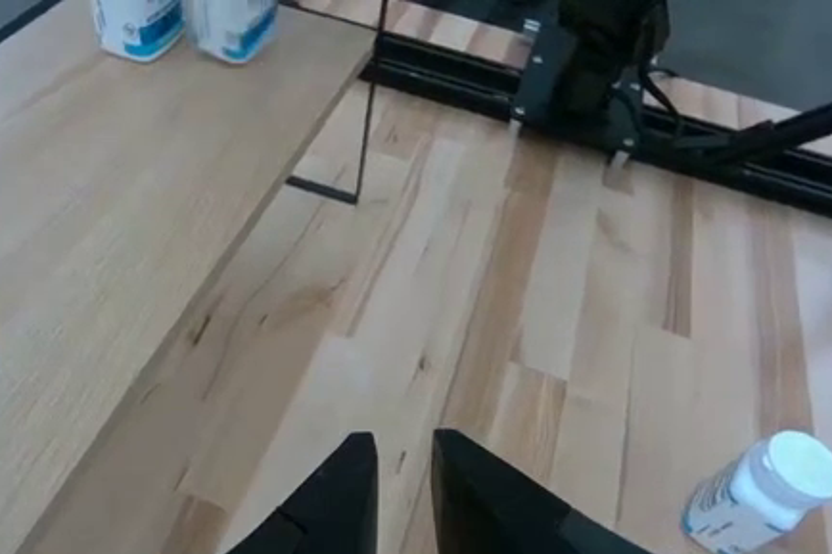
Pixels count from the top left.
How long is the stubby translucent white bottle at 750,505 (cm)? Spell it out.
nine centimetres
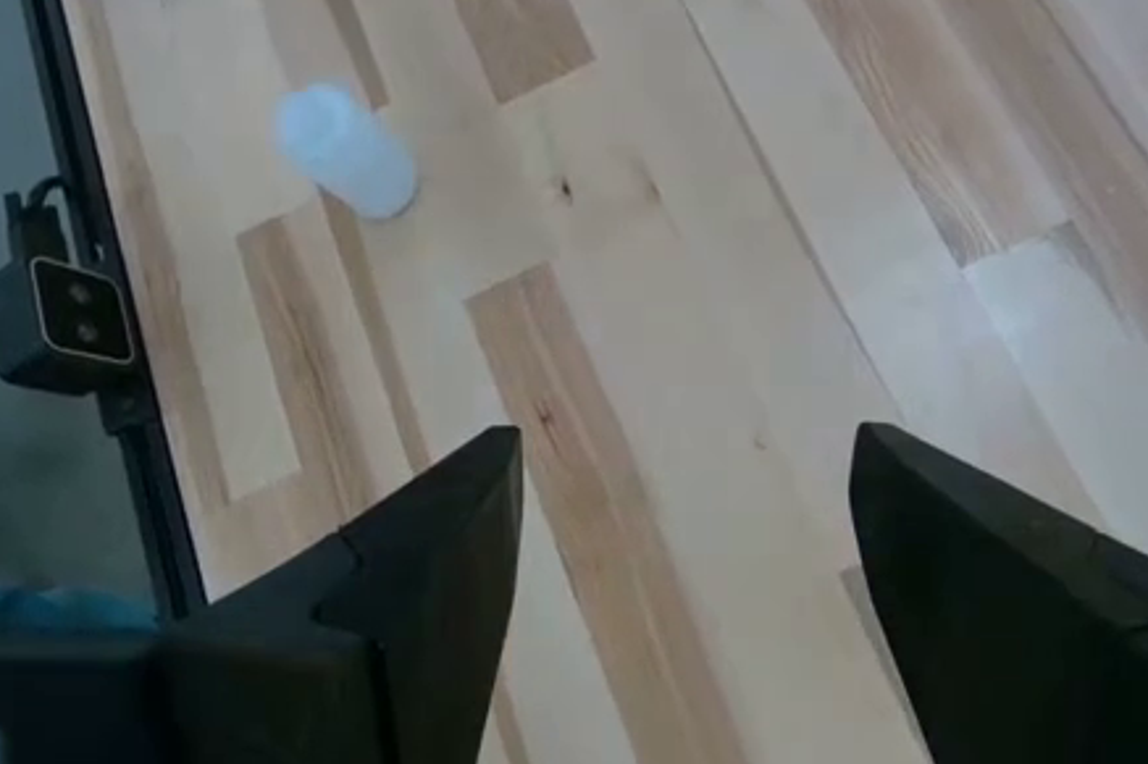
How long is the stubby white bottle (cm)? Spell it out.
six centimetres
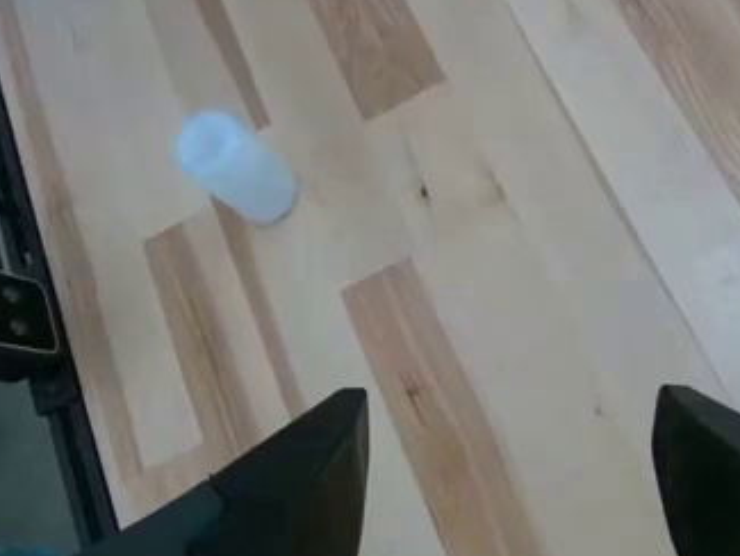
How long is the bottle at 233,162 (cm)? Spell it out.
six centimetres
